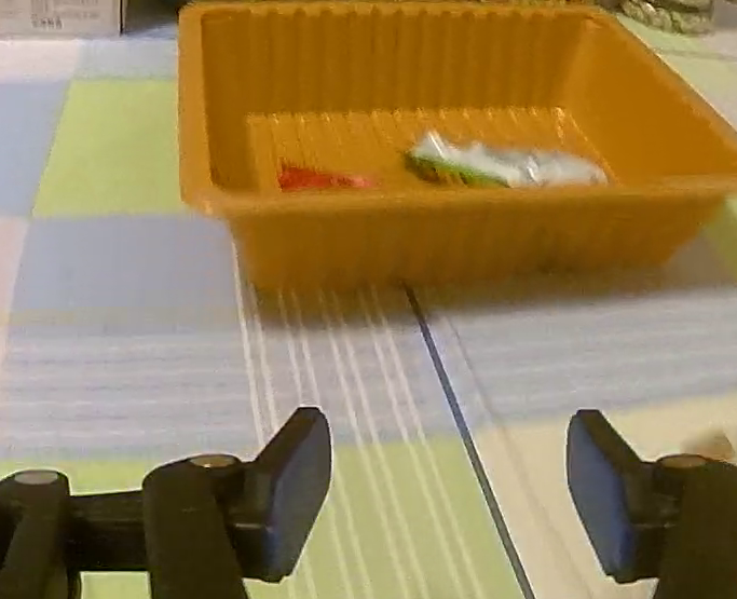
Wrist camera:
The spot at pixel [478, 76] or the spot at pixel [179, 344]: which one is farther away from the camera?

the spot at pixel [478, 76]

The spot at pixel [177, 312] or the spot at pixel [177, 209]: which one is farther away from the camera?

the spot at pixel [177, 209]

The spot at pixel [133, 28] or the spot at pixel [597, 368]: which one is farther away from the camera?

the spot at pixel [133, 28]

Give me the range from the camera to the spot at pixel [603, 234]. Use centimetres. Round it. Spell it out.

thirty-six centimetres

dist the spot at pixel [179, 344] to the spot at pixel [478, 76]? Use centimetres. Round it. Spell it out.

twenty-seven centimetres

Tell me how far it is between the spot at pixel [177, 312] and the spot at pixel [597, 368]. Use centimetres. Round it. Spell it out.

eighteen centimetres

